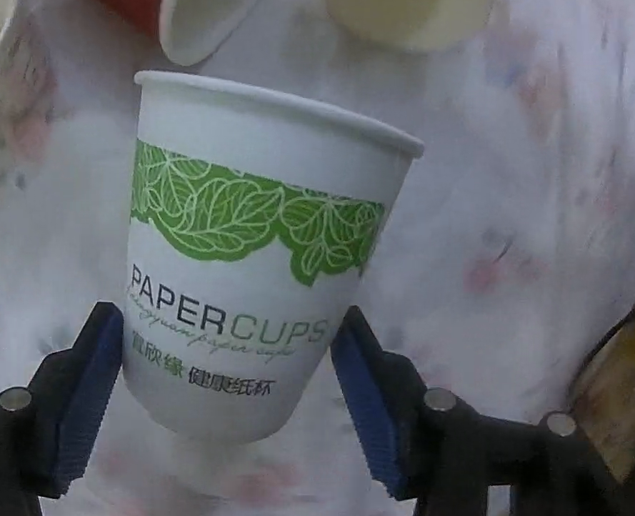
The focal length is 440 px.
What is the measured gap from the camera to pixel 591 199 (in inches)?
7.98

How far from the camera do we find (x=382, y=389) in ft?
0.285

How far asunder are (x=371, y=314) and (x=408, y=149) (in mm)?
118

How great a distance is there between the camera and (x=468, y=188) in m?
0.196

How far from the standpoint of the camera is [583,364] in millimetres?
211

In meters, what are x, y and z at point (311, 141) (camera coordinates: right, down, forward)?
(-0.001, -0.018, 0.069)

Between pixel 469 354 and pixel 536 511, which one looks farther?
pixel 469 354

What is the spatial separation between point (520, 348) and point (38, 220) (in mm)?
229

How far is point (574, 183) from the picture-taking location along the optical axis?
20.2 centimetres

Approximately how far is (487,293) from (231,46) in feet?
0.532

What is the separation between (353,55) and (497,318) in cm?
14.0

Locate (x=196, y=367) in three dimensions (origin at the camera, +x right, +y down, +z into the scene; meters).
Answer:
(-0.023, 0.022, 0.083)

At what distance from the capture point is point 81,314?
15.9cm

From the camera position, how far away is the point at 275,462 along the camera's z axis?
7.11 inches

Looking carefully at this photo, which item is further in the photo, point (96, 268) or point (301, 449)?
point (301, 449)

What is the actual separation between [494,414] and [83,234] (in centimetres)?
20.9

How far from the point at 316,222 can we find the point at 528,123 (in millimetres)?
173

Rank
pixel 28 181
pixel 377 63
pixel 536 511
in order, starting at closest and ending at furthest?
pixel 536 511, pixel 28 181, pixel 377 63

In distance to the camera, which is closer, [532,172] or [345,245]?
[345,245]

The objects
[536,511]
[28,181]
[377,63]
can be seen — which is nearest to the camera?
[536,511]

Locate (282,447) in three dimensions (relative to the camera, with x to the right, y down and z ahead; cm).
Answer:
(-1.2, 8.3, 18.1)

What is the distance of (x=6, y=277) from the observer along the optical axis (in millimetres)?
150

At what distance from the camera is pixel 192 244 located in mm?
73
